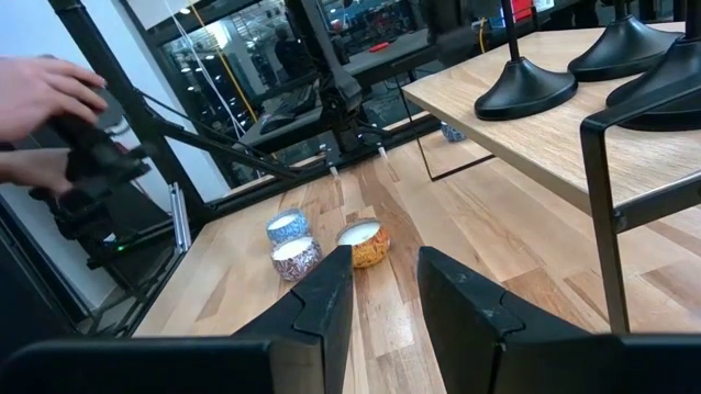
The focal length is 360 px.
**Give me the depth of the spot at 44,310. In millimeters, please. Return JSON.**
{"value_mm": 2094}

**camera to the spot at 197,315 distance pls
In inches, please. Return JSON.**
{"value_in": 18.4}

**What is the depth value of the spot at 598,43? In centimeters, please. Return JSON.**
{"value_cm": 24.9}

